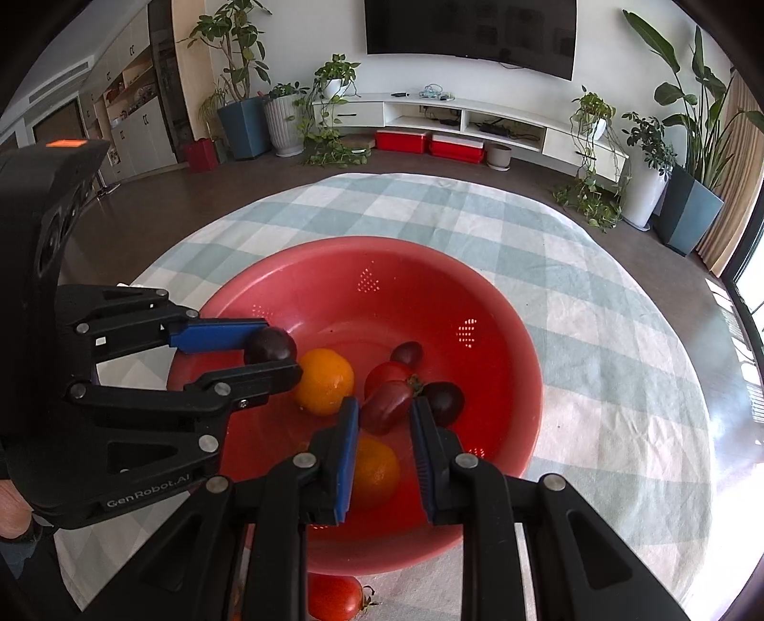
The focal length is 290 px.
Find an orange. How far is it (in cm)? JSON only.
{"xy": [327, 380], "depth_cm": 15.6}
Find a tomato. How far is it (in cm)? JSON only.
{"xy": [388, 371], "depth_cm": 16.2}
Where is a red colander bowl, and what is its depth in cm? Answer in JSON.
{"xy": [354, 296], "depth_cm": 21.2}
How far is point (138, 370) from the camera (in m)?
0.194
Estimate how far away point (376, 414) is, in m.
0.145
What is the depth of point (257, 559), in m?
0.043
